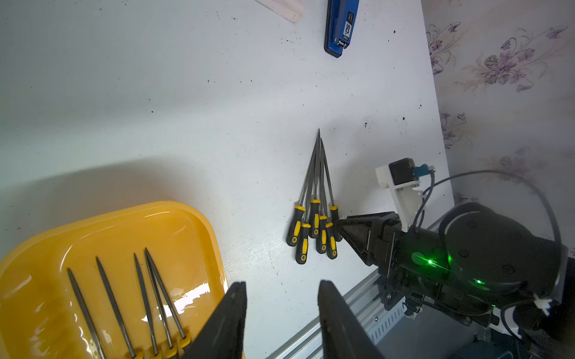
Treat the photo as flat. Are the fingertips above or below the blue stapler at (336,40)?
below
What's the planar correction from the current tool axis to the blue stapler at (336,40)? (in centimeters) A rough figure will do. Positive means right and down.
(9, -13)
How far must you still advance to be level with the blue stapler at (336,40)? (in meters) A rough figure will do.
0.35
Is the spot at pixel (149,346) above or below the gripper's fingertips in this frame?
below
